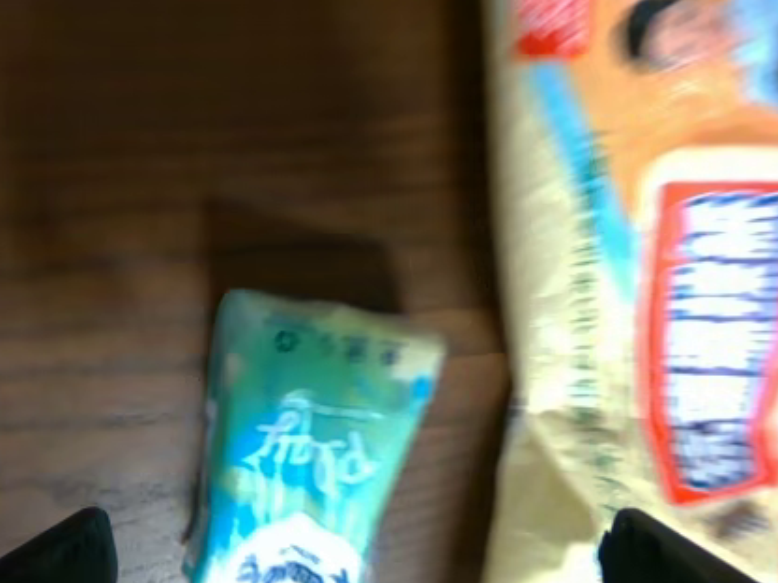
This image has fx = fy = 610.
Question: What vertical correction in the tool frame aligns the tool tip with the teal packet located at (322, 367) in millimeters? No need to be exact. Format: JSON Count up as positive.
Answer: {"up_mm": 9}

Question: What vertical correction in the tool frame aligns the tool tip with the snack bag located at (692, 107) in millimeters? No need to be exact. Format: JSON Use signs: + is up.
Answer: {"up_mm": 58}

